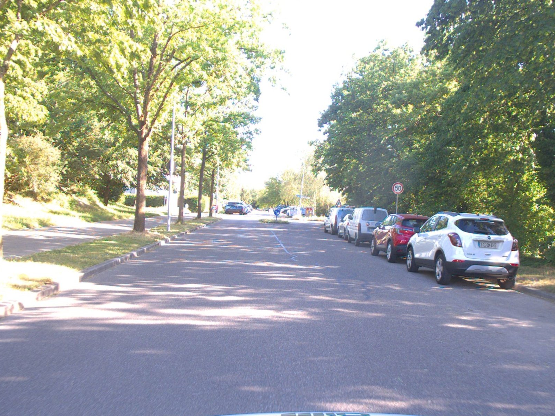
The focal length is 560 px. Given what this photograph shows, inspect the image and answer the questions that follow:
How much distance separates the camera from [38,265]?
11.3 m

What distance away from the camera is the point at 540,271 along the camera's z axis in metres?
15.4

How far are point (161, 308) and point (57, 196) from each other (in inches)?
1132

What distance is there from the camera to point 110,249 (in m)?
16.8

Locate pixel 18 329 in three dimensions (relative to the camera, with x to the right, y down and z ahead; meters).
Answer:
(-3.18, 1.42, 7.02)

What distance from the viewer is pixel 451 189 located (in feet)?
71.5

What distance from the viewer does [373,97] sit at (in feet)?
106

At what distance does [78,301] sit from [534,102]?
11900 mm

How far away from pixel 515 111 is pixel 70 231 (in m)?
17.9

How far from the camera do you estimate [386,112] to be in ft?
116

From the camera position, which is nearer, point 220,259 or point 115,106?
point 220,259

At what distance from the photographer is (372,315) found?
8142mm

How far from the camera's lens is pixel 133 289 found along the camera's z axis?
10.3m

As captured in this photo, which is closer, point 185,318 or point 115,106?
point 185,318

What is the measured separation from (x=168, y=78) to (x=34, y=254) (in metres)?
11.1

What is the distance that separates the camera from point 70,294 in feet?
31.3

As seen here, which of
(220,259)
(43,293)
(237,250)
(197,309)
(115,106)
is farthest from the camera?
(115,106)

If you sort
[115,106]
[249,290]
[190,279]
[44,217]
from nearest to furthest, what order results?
1. [249,290]
2. [190,279]
3. [115,106]
4. [44,217]

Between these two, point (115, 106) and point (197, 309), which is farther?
point (115, 106)

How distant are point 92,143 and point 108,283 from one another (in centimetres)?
2828

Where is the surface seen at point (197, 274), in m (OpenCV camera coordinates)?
(-1.78, 1.41, 12.58)

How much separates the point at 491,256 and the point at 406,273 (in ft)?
8.86

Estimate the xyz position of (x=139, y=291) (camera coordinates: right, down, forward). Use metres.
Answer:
(-2.46, 1.41, 10.07)
